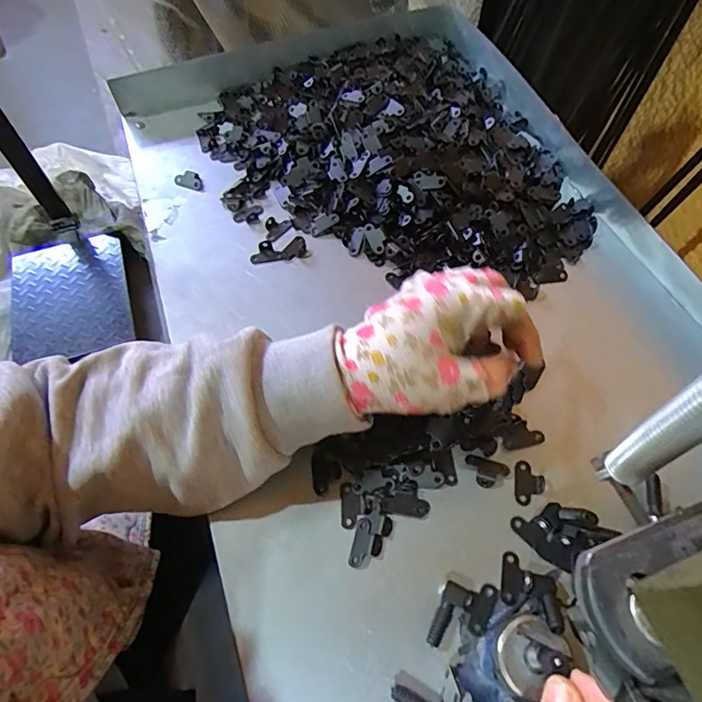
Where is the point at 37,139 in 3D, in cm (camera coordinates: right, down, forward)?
(-138.6, -93.6, 213.6)

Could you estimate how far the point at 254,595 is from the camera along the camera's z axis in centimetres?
29.5

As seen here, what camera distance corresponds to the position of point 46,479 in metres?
0.28

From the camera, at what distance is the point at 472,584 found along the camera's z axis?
0.29 m

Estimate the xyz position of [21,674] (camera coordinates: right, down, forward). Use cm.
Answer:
(-15.1, 14.8, 22.1)

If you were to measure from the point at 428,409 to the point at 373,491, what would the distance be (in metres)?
0.08

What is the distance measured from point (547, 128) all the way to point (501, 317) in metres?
0.29

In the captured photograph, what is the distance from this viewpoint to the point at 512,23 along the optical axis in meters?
0.88

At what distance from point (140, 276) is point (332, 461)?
128.8 cm

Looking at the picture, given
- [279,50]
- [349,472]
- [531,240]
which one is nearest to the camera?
[349,472]

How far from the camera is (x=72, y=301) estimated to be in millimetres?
1337

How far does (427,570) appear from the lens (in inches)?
11.72

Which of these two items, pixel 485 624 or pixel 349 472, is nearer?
pixel 485 624

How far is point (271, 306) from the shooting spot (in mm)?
408

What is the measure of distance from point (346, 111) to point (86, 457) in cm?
38.5

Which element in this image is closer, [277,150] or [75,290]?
[277,150]

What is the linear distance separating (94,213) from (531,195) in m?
1.40

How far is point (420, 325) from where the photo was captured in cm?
26.3

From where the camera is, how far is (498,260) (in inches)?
15.87

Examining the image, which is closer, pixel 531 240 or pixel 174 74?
pixel 531 240

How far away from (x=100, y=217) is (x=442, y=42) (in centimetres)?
123.4

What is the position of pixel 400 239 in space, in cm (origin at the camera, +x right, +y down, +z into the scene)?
(4.3, -9.5, 41.5)

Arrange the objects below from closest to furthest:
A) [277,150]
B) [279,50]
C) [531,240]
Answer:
[531,240]
[277,150]
[279,50]
